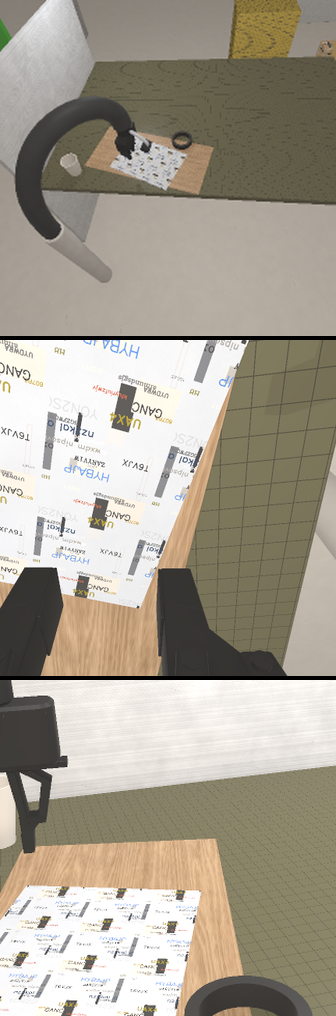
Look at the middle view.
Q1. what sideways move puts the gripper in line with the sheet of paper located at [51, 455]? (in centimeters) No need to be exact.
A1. Should be 4 centimeters left.

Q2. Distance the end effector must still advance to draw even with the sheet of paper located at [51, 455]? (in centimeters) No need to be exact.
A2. That'd be 10 centimeters.

